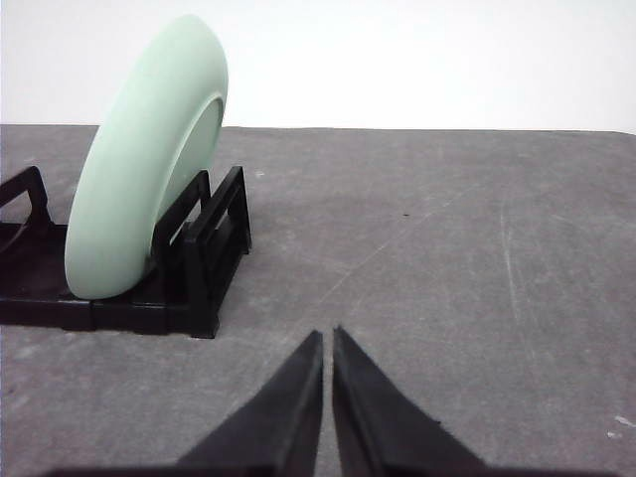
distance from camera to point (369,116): 71cm
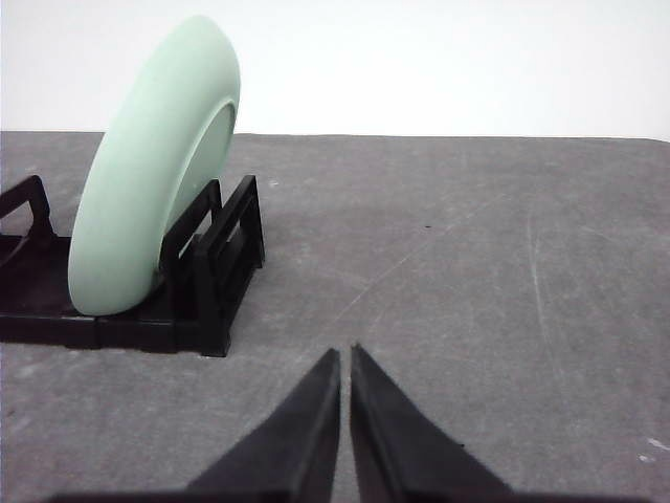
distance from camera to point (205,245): 28cm
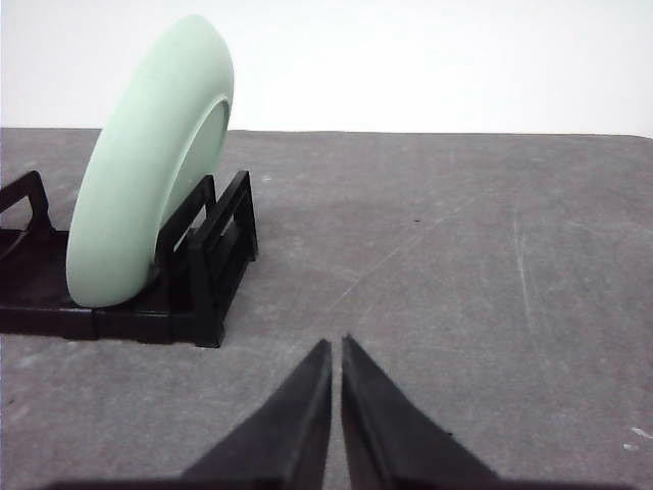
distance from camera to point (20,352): 31cm
